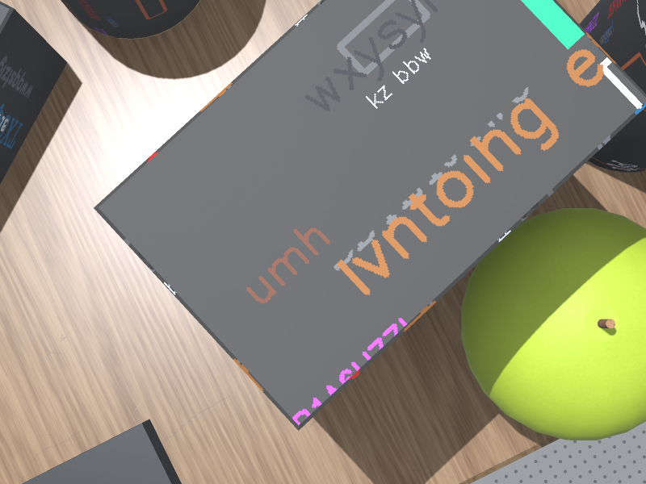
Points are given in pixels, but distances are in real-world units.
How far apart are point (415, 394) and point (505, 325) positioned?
0.208 feet

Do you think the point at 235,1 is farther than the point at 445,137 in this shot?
Yes

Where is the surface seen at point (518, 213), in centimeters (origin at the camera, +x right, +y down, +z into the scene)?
(3.9, -0.6, 24.1)

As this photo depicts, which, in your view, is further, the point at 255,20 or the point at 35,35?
the point at 255,20

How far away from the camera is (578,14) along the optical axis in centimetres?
40.3

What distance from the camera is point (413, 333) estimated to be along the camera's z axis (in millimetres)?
396

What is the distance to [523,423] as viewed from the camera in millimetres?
356

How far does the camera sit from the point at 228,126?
24.2 cm

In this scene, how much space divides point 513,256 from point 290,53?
12.7 cm

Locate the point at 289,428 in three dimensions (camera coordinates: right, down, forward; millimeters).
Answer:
(-11, 61, 394)

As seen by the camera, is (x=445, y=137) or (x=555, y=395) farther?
(x=555, y=395)

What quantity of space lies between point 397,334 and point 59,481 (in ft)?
0.576

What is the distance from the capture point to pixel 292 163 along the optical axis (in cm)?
24.2

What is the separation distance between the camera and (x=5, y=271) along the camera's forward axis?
0.397 m

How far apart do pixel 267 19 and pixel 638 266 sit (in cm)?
14.9

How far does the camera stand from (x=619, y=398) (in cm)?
33.6

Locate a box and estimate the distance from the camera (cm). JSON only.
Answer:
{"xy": [365, 177], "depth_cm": 24.2}

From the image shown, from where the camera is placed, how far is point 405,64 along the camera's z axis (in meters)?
0.243
